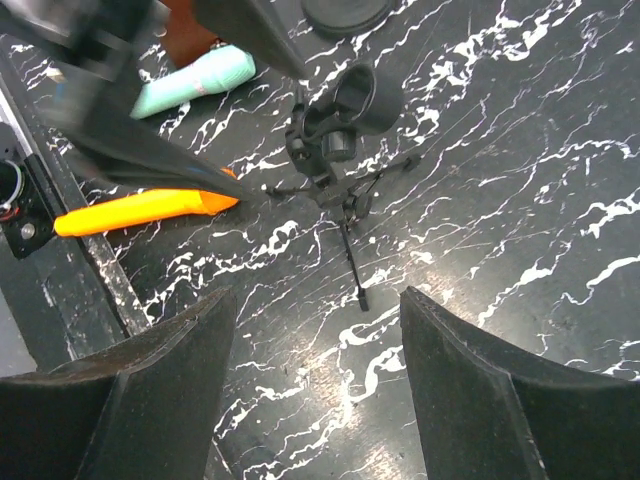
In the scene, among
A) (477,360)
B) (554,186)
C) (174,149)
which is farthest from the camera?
(554,186)

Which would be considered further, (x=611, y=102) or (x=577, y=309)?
(x=611, y=102)

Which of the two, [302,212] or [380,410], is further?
[302,212]

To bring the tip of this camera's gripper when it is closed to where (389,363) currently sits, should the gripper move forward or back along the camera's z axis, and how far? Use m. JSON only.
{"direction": "forward", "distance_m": 0.232}

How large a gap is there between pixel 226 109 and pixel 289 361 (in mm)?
303

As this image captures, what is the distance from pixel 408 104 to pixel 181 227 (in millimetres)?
291

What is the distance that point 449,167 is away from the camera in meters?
0.402

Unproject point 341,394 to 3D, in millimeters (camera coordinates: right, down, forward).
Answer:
(21, 148, 386)

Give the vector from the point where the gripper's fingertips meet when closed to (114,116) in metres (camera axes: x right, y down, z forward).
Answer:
(-0.079, -0.070, 0.003)

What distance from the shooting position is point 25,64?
1.834 ft

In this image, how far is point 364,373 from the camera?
0.384 meters

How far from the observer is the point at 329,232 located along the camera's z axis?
0.417 m

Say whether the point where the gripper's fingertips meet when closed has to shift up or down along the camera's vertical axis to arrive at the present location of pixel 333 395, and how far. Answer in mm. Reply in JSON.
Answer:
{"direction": "down", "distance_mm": 130}

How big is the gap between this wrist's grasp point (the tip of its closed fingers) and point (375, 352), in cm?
25.8

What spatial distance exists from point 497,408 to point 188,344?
7.0 cm

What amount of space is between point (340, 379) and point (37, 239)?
0.421 metres

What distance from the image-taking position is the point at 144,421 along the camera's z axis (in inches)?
2.87

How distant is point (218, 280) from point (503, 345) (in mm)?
379

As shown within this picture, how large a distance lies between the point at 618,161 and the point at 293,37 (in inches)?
14.69

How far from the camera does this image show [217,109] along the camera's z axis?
0.475 meters

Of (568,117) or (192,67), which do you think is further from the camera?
(192,67)

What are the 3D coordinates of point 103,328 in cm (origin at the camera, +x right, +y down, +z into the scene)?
(-25.7, 10.0, 46.0)

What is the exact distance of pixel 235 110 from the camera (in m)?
0.469

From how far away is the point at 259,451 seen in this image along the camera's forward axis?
15.48 inches

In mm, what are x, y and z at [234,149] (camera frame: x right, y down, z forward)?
(-101, -111, 460)

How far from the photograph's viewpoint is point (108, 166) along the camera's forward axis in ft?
0.630

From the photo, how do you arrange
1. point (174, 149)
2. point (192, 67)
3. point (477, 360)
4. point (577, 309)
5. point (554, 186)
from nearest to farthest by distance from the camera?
point (477, 360) → point (174, 149) → point (577, 309) → point (554, 186) → point (192, 67)
